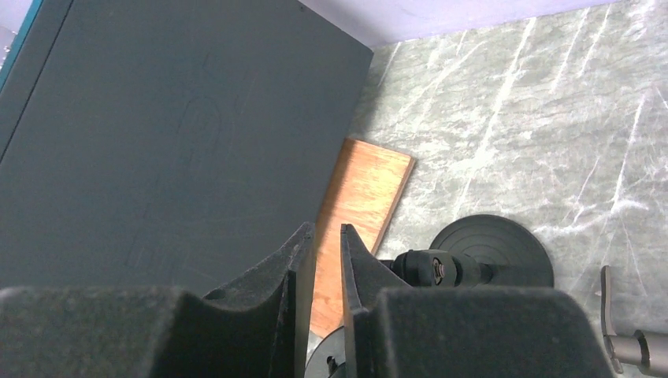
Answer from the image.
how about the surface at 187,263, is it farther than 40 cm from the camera Nope
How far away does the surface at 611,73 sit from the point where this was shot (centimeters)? 30.6 cm
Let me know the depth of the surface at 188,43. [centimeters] 31.1 cm
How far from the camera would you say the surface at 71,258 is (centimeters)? 27.9 cm
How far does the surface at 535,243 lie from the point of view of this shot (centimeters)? 29.2 cm
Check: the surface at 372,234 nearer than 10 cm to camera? Nope
